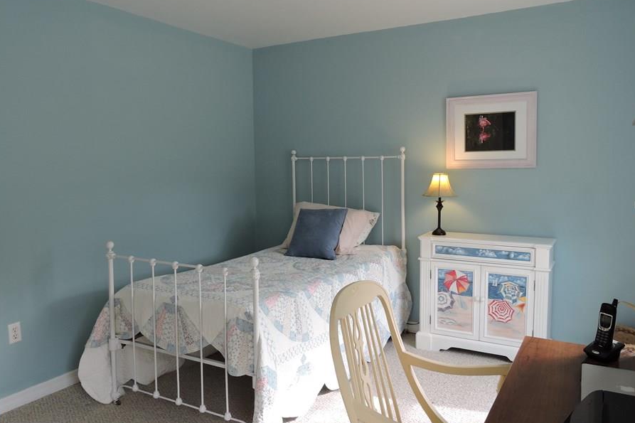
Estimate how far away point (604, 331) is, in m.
1.657
